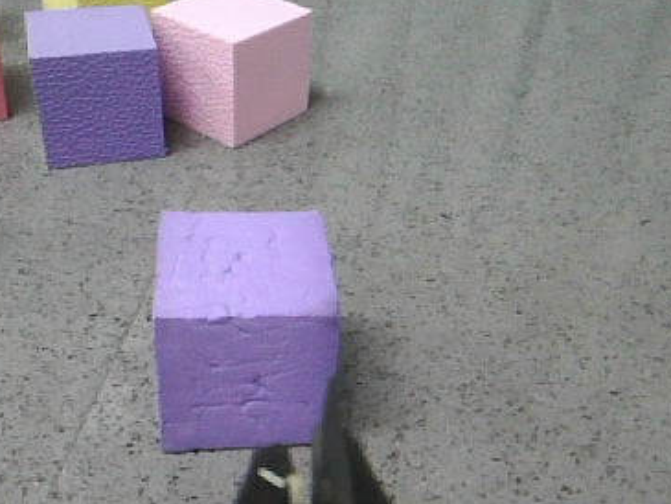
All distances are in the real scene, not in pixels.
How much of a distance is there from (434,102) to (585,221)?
13.7cm

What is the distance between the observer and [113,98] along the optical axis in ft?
1.44

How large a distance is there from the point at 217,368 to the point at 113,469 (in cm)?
5.2

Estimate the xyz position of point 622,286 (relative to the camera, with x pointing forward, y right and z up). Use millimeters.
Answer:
(395, 122, -15)

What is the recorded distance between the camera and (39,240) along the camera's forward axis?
0.40 metres

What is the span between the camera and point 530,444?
0.32 meters

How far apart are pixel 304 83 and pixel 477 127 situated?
0.10 meters

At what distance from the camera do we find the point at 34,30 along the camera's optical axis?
442 mm

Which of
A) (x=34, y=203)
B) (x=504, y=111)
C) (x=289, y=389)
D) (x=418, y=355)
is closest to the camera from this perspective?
(x=289, y=389)

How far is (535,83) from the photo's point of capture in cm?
56.0

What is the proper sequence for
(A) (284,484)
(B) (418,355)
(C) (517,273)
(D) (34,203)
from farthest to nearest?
1. (D) (34,203)
2. (C) (517,273)
3. (B) (418,355)
4. (A) (284,484)

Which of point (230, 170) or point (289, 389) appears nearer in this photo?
point (289, 389)

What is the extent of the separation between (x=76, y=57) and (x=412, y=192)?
0.570 ft

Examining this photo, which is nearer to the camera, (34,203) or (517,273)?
(517,273)

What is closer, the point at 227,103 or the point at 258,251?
the point at 258,251

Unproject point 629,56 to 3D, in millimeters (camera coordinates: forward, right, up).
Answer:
(600, 189, 126)

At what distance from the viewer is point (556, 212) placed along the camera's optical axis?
0.44 meters

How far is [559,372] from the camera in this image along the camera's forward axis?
1.142 ft

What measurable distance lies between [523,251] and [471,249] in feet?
0.08

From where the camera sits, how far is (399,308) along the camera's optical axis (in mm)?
375

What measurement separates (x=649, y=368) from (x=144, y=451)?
0.630 feet

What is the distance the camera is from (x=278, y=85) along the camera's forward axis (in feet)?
1.59

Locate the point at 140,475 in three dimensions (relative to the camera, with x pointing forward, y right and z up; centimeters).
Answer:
(29.6, -6.4, -7.4)
